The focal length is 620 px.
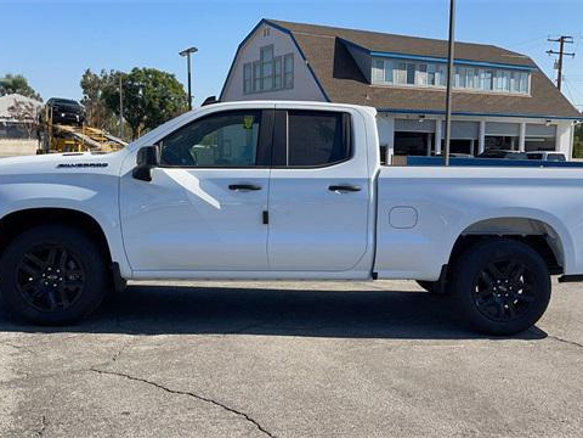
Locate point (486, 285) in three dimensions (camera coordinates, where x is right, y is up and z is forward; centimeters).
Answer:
(176, -60, 559)

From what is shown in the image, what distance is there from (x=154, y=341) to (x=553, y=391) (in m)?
3.13

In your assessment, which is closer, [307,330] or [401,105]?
[307,330]

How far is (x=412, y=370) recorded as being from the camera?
4.67m

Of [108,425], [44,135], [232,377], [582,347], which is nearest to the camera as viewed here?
[108,425]

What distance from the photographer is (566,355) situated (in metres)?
5.11

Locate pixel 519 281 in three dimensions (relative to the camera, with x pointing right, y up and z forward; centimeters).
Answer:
(205, -56, 557)

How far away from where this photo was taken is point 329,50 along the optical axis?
120ft

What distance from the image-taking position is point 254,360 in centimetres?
479

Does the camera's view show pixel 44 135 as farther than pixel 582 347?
Yes

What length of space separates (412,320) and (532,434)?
249cm

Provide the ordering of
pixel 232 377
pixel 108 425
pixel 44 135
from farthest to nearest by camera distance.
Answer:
pixel 44 135 > pixel 232 377 > pixel 108 425

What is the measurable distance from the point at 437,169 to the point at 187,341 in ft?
8.60

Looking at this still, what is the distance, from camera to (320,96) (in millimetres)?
33835

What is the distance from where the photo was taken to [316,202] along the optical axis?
535 centimetres

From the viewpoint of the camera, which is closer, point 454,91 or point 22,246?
point 22,246

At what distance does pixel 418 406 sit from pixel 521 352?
5.27ft

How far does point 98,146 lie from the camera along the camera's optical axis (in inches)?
1191

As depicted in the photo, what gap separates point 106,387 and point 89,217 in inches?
71.2

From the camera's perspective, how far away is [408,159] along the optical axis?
22803 millimetres

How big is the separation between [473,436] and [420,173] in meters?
2.42

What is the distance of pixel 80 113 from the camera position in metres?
34.5

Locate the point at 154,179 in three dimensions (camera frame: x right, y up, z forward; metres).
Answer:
(-1.18, 0.34, 5.35)
